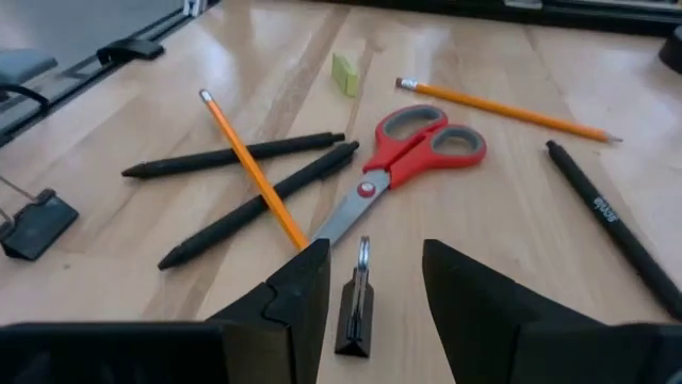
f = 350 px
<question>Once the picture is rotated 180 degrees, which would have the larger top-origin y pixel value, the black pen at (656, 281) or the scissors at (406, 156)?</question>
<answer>The scissors</answer>
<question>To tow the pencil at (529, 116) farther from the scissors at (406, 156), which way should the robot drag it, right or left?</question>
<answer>Right</answer>
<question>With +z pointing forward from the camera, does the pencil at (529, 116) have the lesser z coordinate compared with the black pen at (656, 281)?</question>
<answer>No</answer>
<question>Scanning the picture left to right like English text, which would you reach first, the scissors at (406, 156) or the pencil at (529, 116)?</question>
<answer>The scissors</answer>
